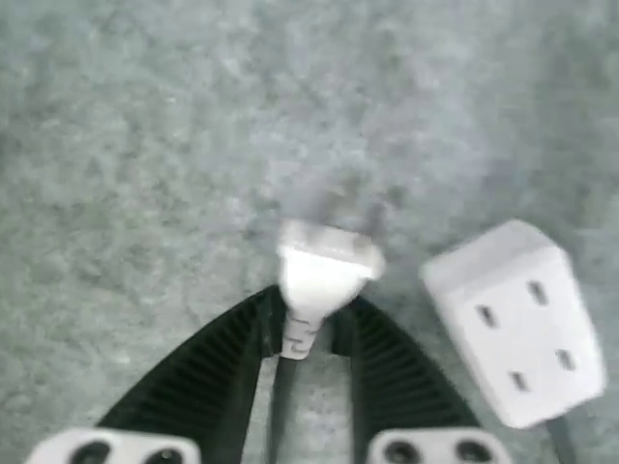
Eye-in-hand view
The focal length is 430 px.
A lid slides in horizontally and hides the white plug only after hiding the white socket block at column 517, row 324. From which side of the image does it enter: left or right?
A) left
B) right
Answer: B
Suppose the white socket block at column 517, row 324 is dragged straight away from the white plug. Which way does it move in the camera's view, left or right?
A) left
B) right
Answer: B
